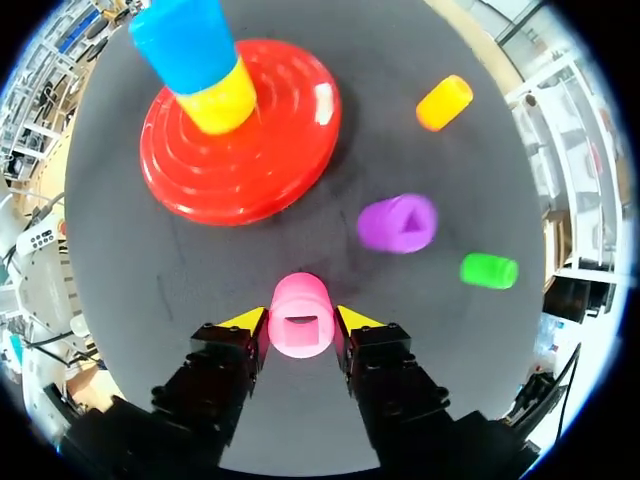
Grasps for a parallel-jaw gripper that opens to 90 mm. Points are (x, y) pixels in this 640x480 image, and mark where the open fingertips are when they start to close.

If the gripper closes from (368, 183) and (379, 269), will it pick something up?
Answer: Yes

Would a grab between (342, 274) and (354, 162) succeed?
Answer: No

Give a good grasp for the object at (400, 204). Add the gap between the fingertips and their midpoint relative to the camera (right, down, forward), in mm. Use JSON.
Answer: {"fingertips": [[386, 185], [392, 263]], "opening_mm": 53, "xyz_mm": [55, -6, 134]}

